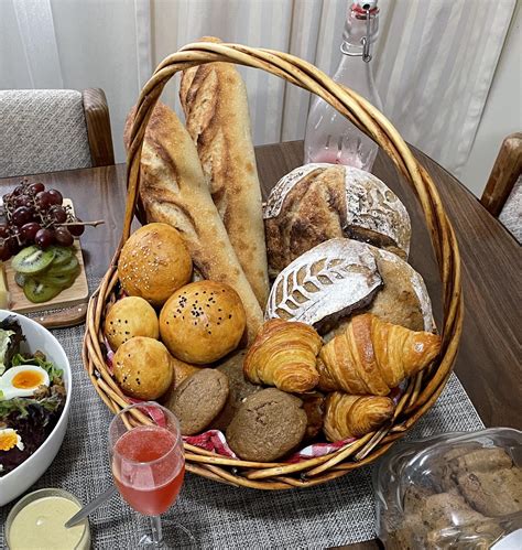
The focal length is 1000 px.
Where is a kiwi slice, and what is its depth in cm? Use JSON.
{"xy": [32, 260], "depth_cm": 128.8}
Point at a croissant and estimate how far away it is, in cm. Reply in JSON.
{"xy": [373, 356], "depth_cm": 100.6}
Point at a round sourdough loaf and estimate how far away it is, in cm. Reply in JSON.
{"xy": [349, 287], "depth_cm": 110.4}
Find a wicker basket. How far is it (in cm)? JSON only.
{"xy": [439, 240], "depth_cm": 100.3}
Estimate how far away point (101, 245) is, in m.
1.39
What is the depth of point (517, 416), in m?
1.17
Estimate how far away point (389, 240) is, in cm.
122.2
